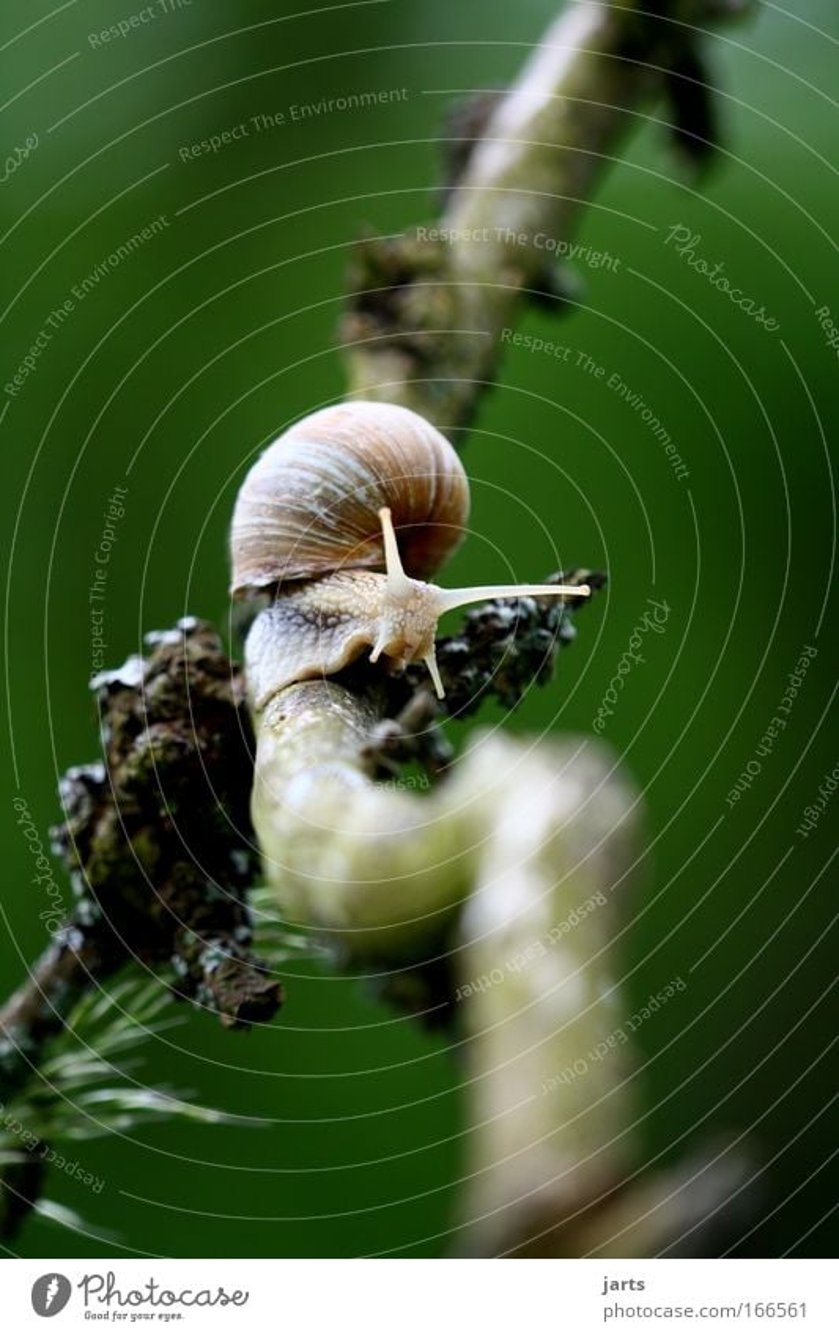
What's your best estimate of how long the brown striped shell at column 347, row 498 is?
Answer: 3.4 centimeters
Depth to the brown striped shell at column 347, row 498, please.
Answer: 29.6 centimeters
